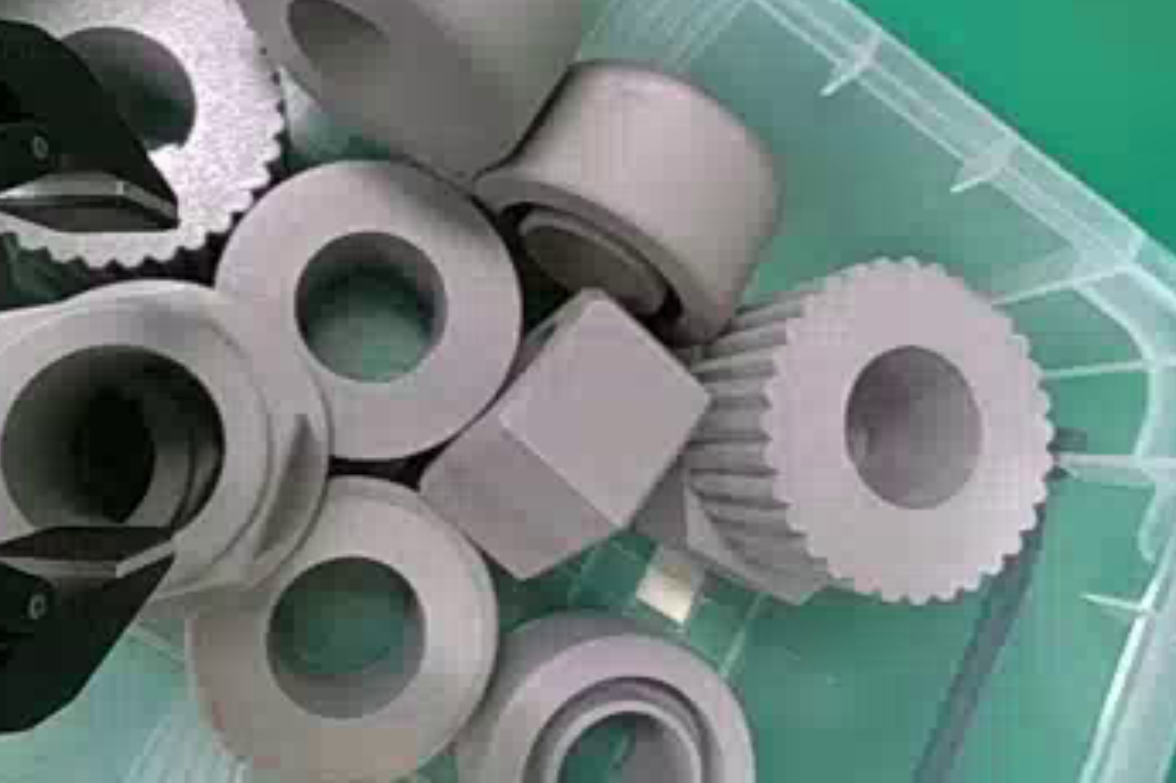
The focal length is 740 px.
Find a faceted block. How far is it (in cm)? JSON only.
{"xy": [617, 401], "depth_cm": 21.7}
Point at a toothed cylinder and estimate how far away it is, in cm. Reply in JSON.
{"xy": [1006, 425], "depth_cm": 23.1}
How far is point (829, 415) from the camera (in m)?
0.217
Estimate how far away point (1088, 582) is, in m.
0.209
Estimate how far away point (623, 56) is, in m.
0.227
